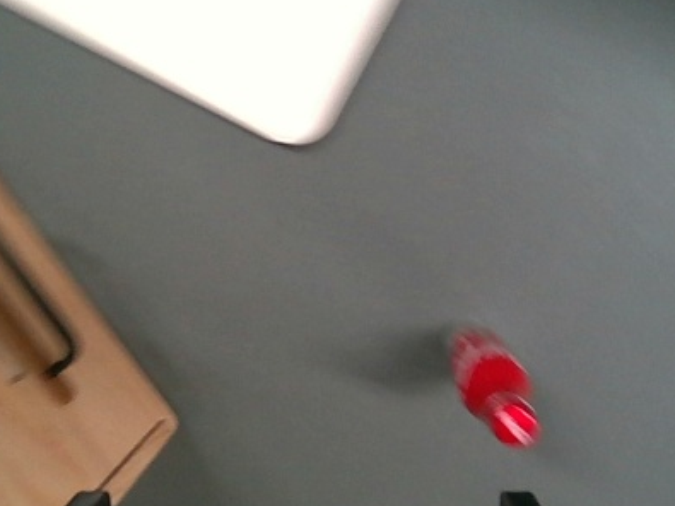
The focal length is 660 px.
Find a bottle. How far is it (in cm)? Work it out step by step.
Position in the image: (493, 380)
Edges: (469, 408), (520, 366)
Size in the image = √((520 − 469)² + (408 − 366)²) = 66 px
Actual size ≈ 5.2 cm
Depth = focal length × actual size / size in the image = 660 × 5.2 / 66 = 52.0 cm
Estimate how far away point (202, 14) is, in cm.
55.7
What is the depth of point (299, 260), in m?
0.589
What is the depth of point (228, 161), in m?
0.577
